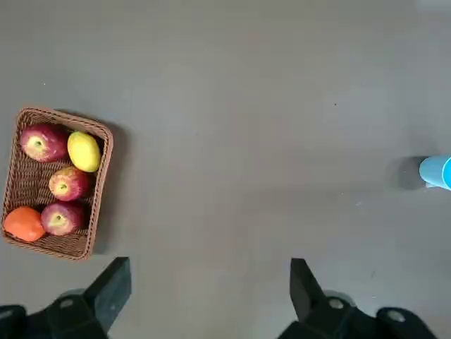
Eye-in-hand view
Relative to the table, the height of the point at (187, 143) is 0.0 cm.
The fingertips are 45.5 cm off the table.
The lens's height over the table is 60.2 cm.
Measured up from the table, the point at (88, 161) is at 5.1 cm.
